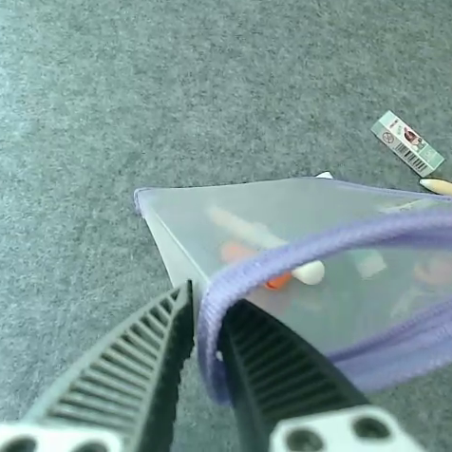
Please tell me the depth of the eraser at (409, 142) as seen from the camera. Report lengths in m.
about 0.353 metres

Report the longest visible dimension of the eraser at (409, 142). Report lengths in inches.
about 2.4 inches

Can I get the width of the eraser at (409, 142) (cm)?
about 2.6 centimetres

